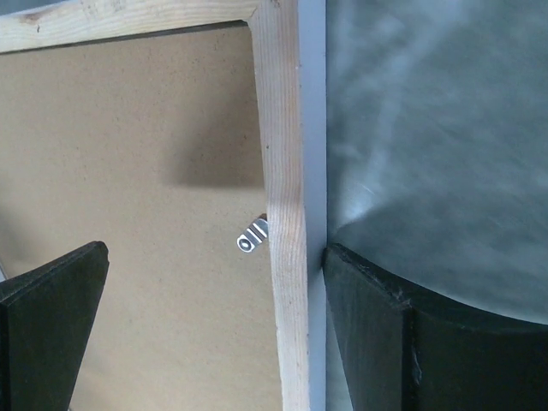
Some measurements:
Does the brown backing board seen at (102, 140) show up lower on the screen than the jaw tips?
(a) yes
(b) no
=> (b)
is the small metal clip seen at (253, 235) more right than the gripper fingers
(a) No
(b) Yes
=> (b)
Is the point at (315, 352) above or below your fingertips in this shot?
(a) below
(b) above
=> (a)
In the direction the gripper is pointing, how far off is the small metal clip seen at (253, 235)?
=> 0.013m
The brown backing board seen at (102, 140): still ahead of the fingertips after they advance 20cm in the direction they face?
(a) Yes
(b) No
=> (b)
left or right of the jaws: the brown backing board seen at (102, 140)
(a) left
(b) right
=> (a)
